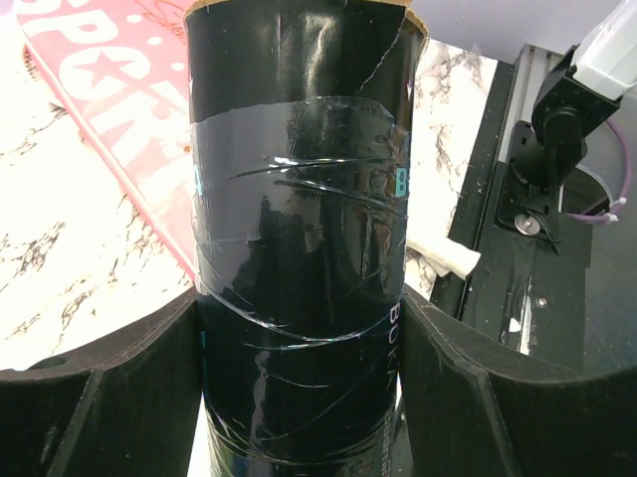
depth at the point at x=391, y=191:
0.101 m
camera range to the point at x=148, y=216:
0.396 m
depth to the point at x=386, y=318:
0.109 m
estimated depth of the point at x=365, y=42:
0.088 m
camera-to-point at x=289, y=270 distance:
0.096 m
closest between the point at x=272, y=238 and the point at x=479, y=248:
the point at x=272, y=238
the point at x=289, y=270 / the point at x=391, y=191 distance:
0.034 m
